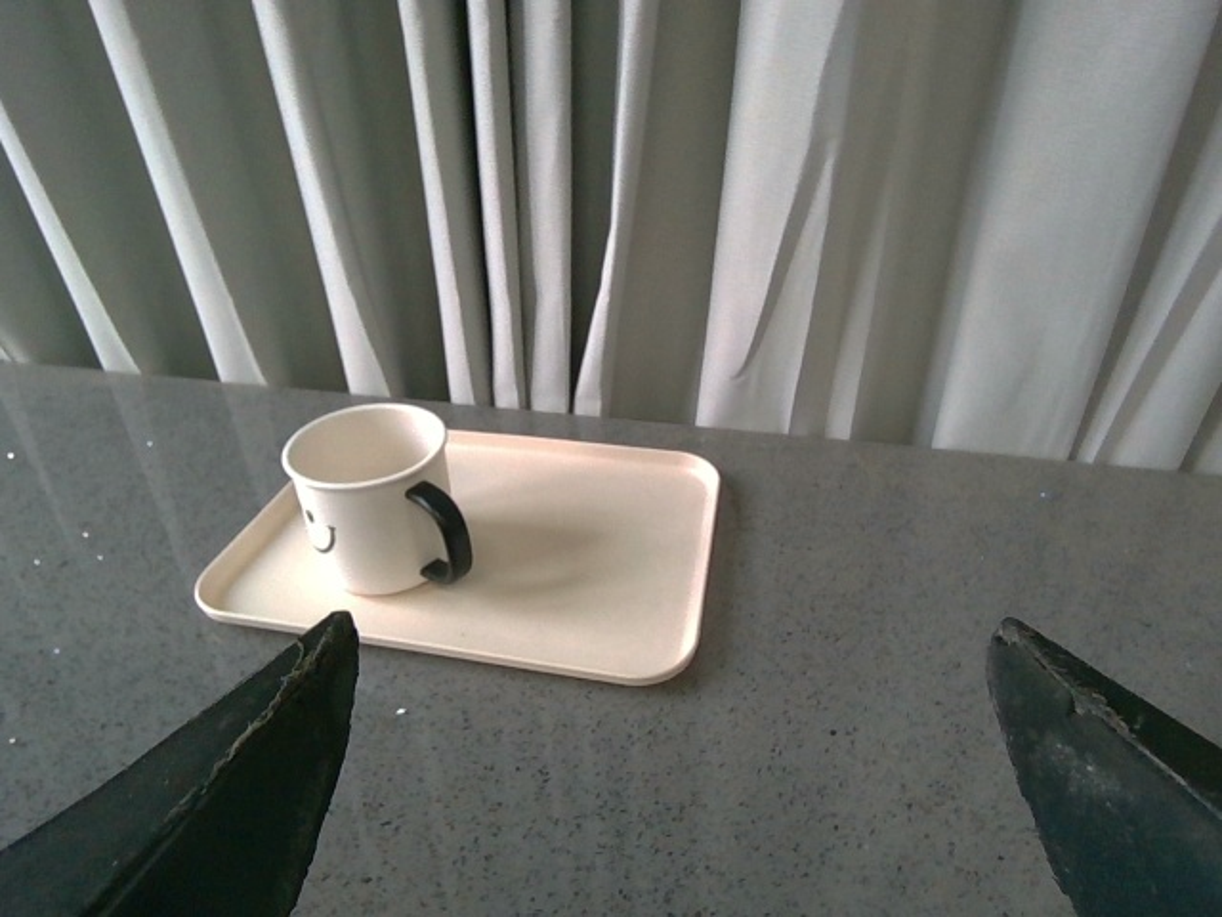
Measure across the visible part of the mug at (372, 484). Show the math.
True size ≈ 12.0 cm
Edge pixels: (355, 408), (396, 591)
Apparent size = sqrt((396 - 355)^2 + (591 - 408)^2) = 188 px
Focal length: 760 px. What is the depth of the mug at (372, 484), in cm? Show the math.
Distance from the camera = focal length * true size / apparent size = 760 * 12.0 / 188 = 48.5 cm
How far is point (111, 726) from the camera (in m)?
0.385
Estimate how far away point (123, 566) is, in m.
0.494
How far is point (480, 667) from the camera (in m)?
0.415
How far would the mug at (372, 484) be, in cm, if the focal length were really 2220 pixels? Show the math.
Distance from the camera = focal length * true size / apparent size = 2220 * 12.0 / 188 = 141.7 cm
